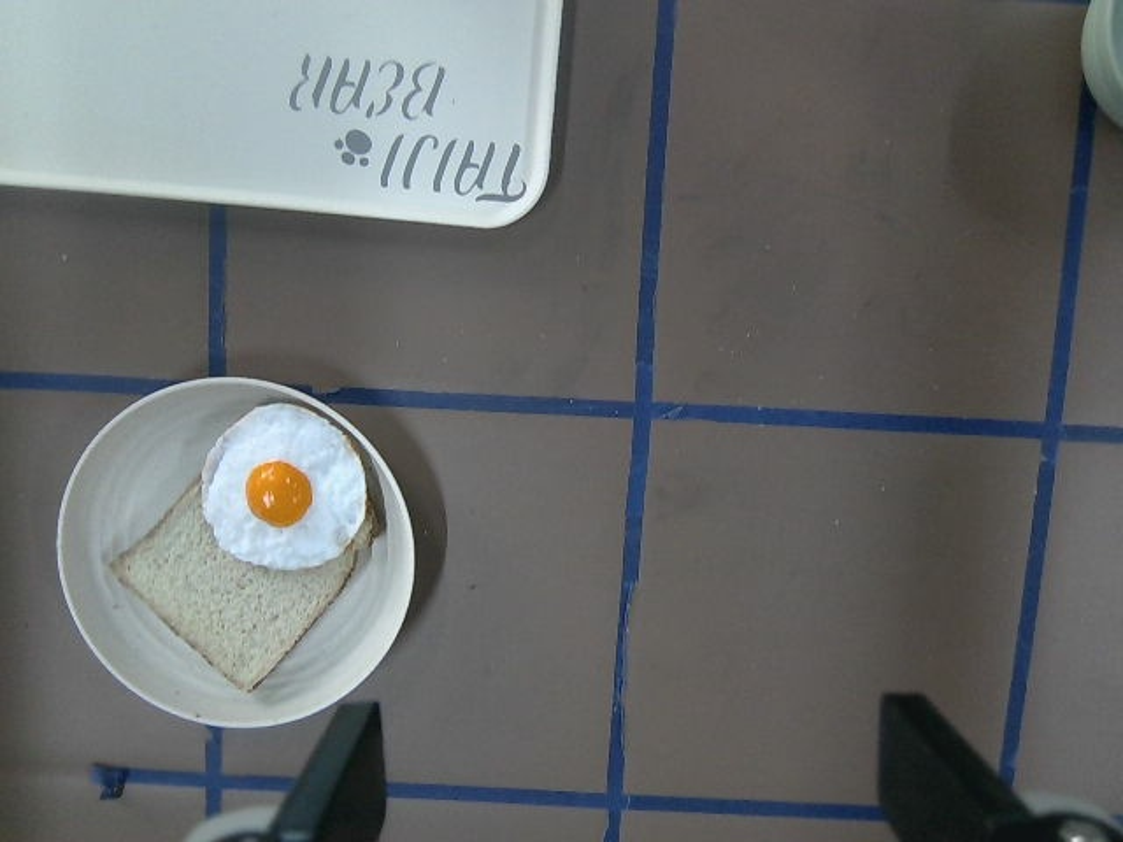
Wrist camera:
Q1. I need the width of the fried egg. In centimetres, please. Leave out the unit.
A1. 8.9

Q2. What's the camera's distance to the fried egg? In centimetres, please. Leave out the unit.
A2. 43.9

